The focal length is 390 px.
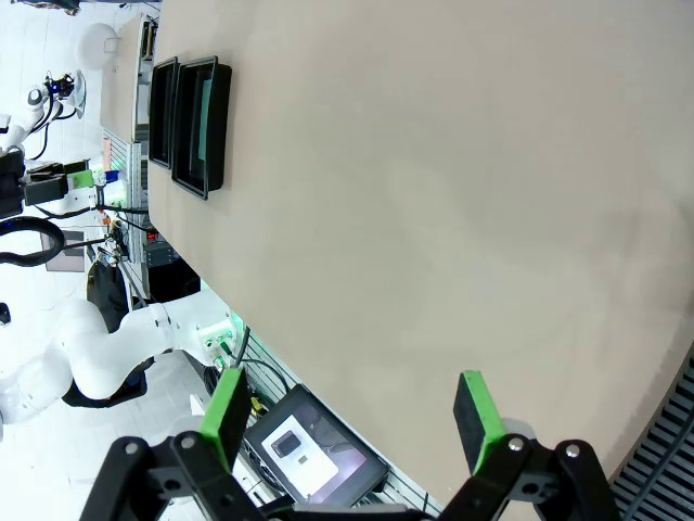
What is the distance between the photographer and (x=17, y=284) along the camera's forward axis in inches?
86.99

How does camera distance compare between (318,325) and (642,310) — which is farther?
(318,325)

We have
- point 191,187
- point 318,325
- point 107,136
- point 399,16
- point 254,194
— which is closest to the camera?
point 399,16

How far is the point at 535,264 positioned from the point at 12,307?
11.055 ft

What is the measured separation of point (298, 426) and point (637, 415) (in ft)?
1.880

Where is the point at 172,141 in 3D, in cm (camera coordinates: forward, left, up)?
(56.1, 28.1, 20.7)

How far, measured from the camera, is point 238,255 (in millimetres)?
501

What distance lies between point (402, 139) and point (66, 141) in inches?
118.75

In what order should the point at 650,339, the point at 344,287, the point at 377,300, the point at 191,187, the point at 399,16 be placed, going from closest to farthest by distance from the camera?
1. the point at 650,339
2. the point at 399,16
3. the point at 377,300
4. the point at 344,287
5. the point at 191,187

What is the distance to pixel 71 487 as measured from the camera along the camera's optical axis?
1.584 meters

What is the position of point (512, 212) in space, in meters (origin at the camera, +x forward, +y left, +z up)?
(0.222, -0.102, 0.036)

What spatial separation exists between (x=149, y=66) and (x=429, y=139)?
5.432ft

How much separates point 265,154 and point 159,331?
1.768ft

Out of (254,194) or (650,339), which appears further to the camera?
(254,194)

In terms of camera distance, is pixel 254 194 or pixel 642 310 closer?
pixel 642 310

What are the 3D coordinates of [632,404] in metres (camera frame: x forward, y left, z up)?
(0.177, -0.171, -0.080)

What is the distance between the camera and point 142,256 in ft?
5.737

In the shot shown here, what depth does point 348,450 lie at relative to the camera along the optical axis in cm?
59.6

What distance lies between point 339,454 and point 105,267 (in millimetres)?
1707

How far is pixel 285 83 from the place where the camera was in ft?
1.189

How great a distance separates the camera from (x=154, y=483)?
0.085m

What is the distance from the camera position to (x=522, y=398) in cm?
23.7

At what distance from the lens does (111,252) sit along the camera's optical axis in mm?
1862
